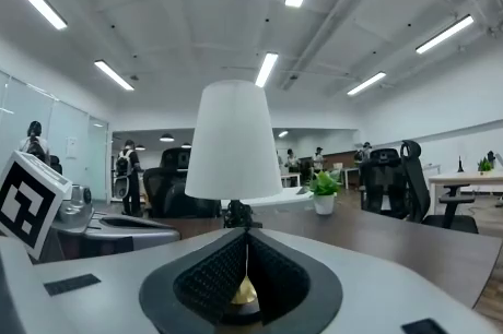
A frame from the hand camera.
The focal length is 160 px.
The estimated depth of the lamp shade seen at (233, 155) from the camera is 198mm.
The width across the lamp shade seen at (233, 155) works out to 107mm.
